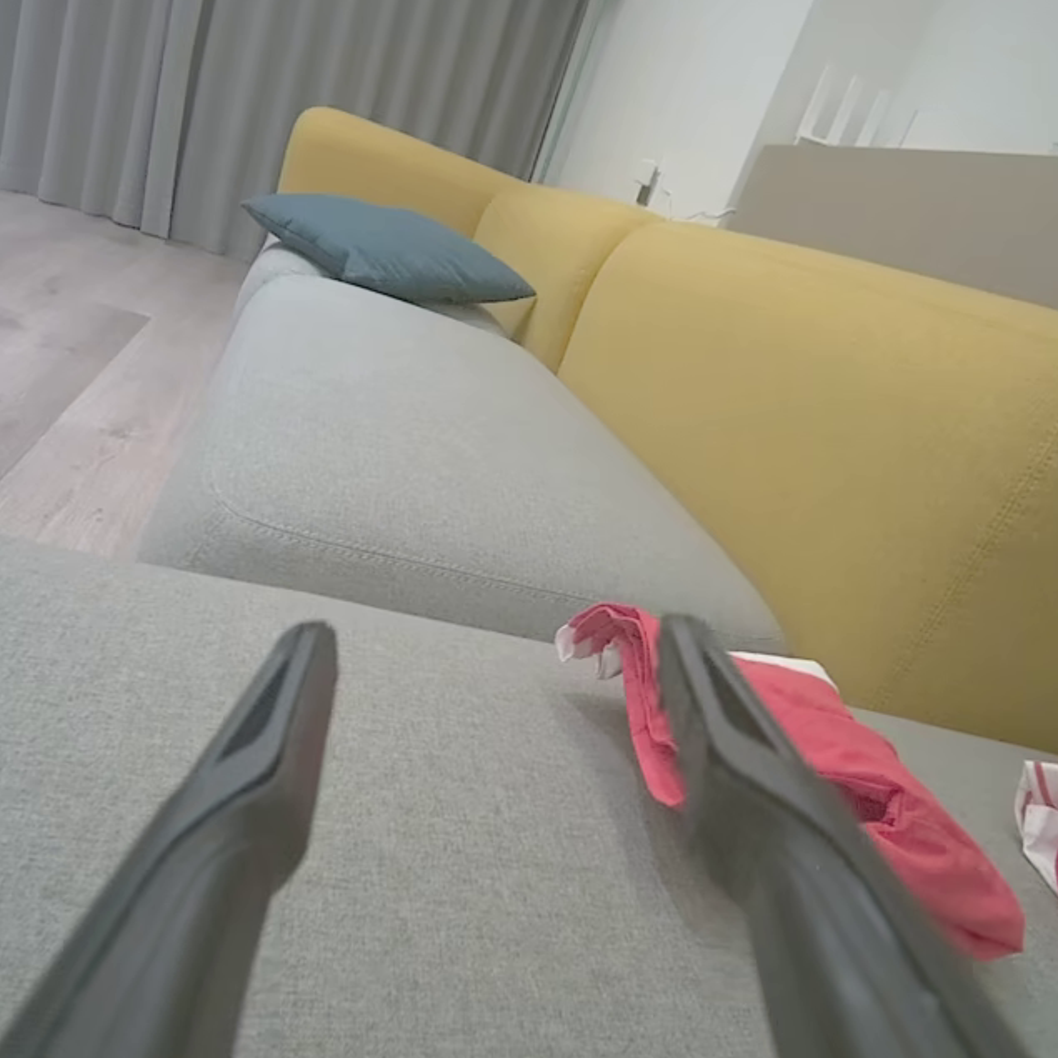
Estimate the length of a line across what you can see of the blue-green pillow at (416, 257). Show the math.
Actual size: about 65.5 cm
Edge pixels: (245, 207), (534, 292)
Size in the image = sqrt((534 - 245)^2 + (292 - 207)^2) = 301 px
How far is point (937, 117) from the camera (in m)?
1.638
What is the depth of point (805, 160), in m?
1.586
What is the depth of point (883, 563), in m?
0.724
